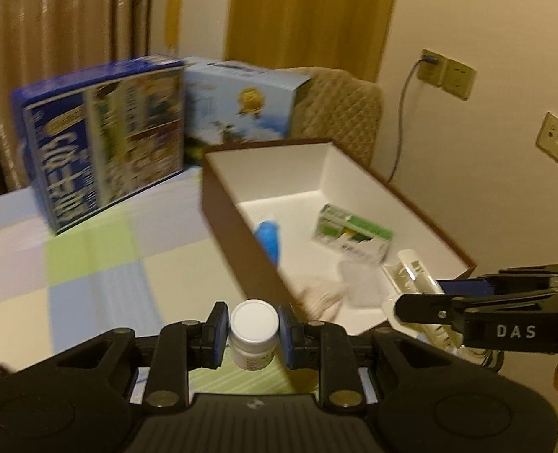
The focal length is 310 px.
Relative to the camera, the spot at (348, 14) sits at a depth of 68 centimeters.
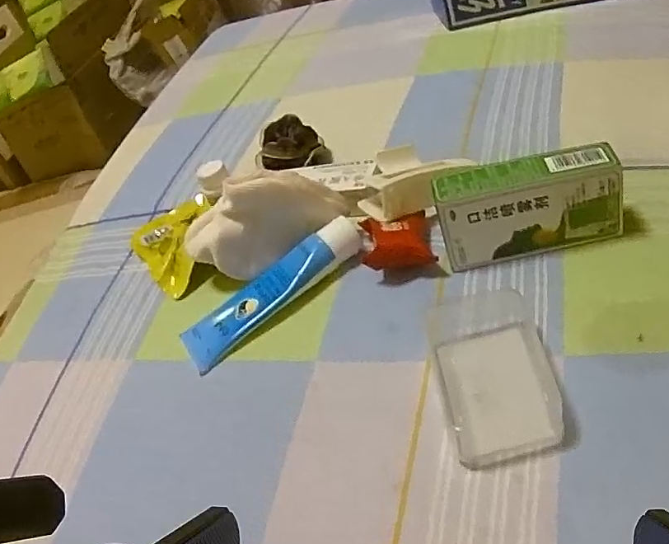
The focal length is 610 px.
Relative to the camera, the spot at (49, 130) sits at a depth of 133 centimeters.
